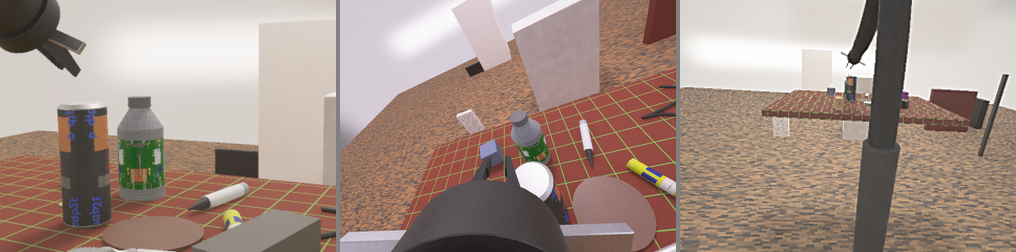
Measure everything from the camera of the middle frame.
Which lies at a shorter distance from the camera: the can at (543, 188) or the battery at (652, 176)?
The can.
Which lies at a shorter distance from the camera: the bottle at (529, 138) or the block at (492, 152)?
The bottle.
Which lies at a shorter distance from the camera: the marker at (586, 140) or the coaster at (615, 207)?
The coaster.
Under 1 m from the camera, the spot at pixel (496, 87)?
No.
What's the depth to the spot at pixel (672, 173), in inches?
9.1 in.
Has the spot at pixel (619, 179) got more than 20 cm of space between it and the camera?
Yes.
